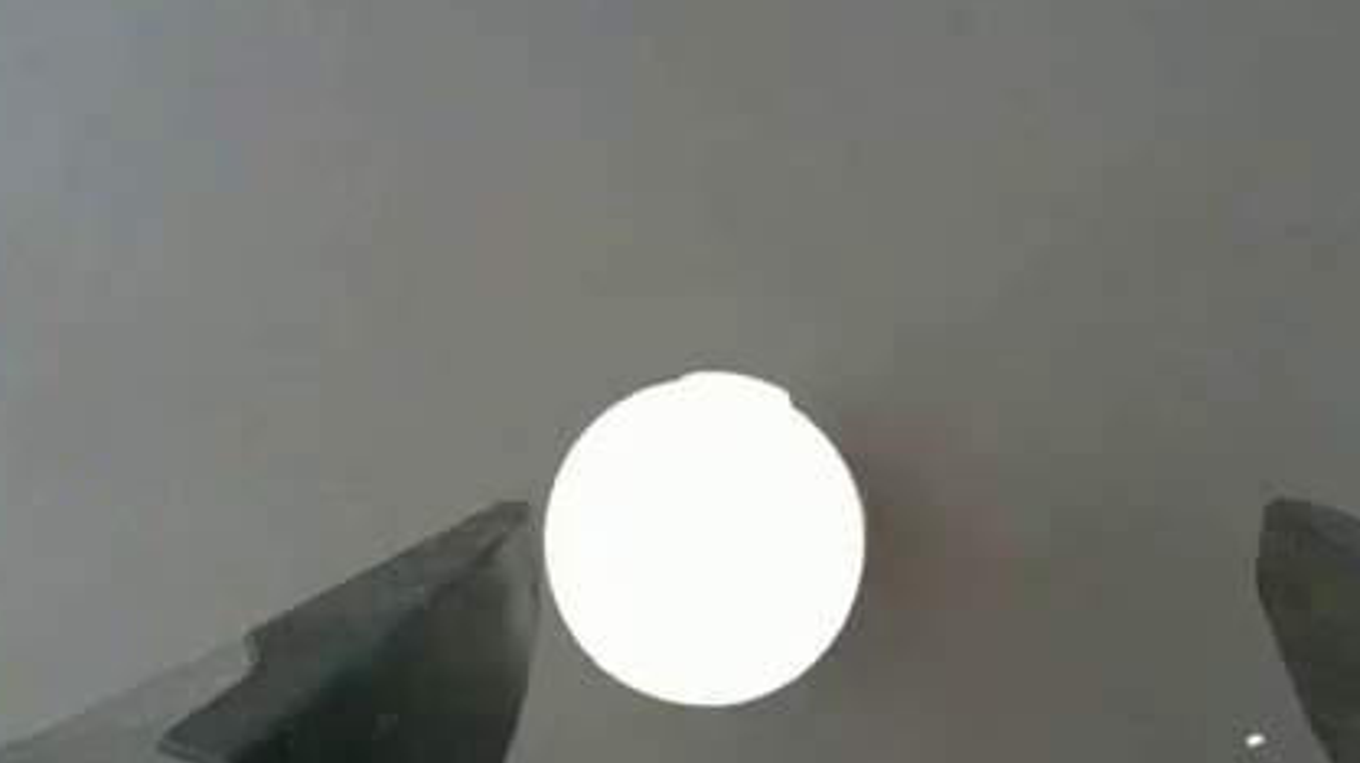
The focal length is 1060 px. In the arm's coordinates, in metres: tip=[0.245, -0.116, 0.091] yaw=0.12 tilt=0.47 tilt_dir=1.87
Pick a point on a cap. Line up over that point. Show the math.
Cap: pixel (709, 536)
Where the gripper would land: (897, 523)
Error right in the image ≈ -0.028 m
Error up in the image ≈ 0.000 m
Image right, in the arm's axes = (cos(yaw), sin(yaw)) = (cos(0.12), sin(0.12)) = (0.993, 0.120)
Image up, in the arm's axes = (-sin(yaw), cos(yaw)) = (-0.120, 0.993)
Move = error right × image right + error up × image up = -0.028 × (0.993, 0.120) + 0.000 × (-0.120, 0.993) = (-0.028, -0.003) m
Target = tip + move = (0.245, -0.116) + (-0.028, -0.003) = (0.217, -0.119) m
Length of the move = √((-0.028)² + (-0.003)²) = 0.028 m
Lined up before moving (within 0.02 m)? 0.028 ≥ 0.02, so no
